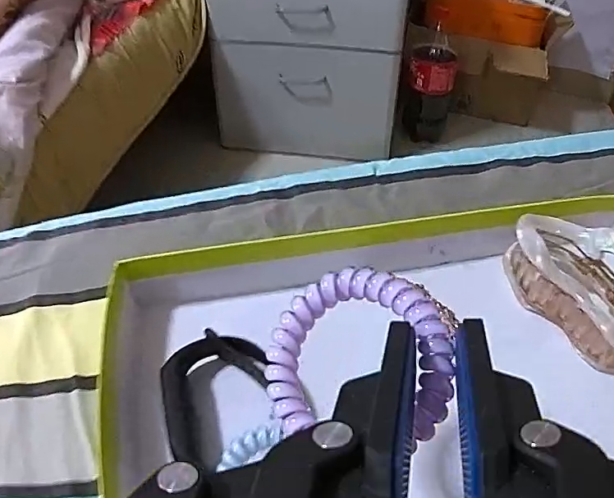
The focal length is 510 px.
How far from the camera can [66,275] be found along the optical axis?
0.26 metres

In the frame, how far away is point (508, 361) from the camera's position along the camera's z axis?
0.718ft

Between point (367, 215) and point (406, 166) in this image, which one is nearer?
point (367, 215)

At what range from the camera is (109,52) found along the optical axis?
2.326 ft

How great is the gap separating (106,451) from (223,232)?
0.465 feet

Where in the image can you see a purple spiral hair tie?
[340, 291]

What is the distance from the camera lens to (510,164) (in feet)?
1.03

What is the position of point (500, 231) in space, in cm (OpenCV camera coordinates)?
(10.1, -0.8, 25.1)

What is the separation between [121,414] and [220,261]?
84mm

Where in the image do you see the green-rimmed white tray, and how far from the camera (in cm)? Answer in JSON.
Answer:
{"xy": [547, 355], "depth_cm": 21.9}

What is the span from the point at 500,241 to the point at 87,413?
22.6cm

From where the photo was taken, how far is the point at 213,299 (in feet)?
0.82

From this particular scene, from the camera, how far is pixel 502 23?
39.10 inches

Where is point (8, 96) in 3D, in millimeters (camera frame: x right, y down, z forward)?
(-361, -161, 499)

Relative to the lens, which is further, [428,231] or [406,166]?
[406,166]

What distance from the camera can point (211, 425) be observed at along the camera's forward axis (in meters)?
0.21

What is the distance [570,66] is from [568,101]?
0.352 feet

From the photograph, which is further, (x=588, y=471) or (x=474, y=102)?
(x=474, y=102)

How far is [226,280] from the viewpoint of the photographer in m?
0.24
